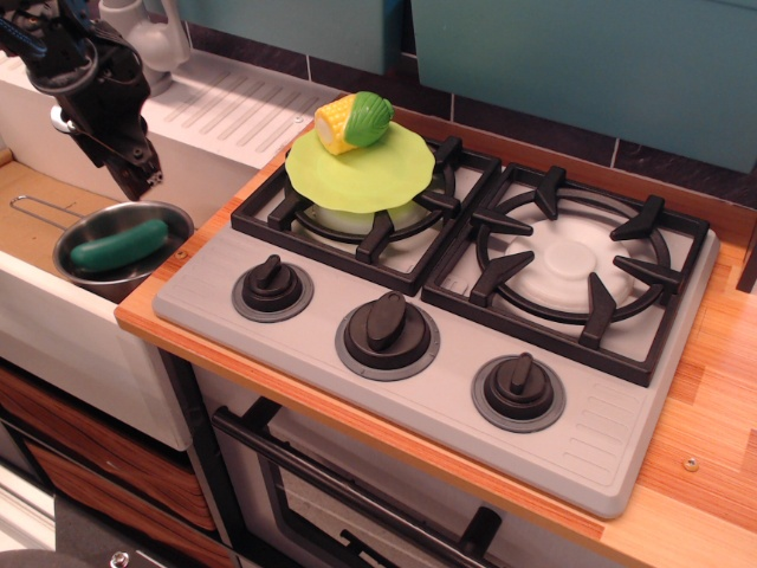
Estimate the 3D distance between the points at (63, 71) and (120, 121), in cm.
5.1
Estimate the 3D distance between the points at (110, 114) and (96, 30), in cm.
5.2
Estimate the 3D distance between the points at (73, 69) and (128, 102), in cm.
5.1
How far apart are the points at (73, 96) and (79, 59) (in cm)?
2.6
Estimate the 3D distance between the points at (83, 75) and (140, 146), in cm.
5.3
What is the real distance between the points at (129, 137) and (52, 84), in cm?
5.4
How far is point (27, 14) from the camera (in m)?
0.377
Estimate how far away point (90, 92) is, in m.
0.421
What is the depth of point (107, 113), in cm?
44.4
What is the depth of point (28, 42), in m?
0.373
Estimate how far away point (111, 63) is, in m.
0.416
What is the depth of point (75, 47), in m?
0.388
